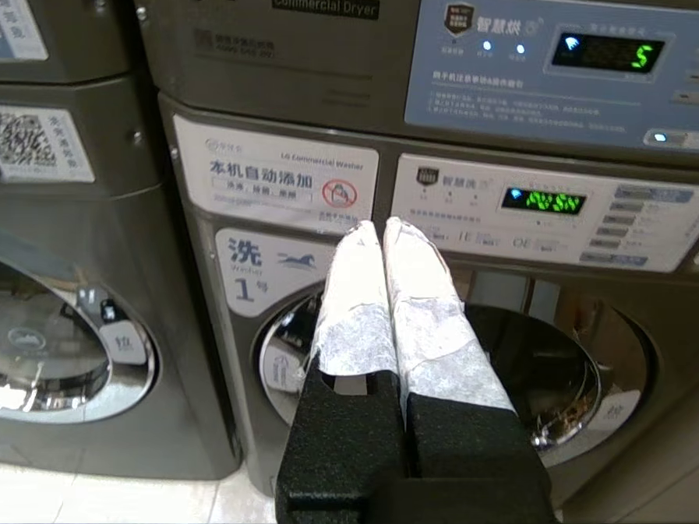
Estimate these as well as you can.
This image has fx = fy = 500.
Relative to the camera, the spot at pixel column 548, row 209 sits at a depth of 17.9in.
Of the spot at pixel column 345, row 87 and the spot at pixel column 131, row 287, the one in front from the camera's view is the spot at pixel column 345, row 87.
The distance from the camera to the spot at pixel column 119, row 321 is 28.0in.
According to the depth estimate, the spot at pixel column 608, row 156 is 16.1in from the camera.
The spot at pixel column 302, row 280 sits 22.4in from the camera.
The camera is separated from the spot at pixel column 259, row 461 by 39.5in.
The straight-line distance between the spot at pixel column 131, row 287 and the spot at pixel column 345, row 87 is 16.6in.
